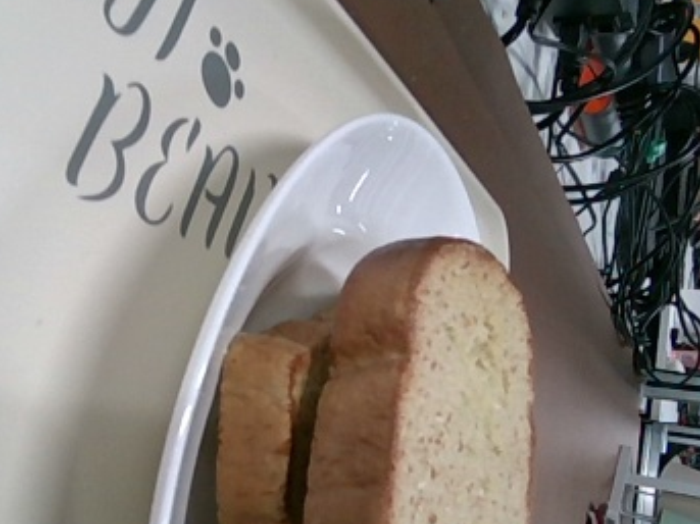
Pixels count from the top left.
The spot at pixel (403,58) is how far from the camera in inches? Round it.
13
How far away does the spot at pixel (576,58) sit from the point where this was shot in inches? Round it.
22
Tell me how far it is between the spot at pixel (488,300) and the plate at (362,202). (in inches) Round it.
2
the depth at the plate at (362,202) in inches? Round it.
9
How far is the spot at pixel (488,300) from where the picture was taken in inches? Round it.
8
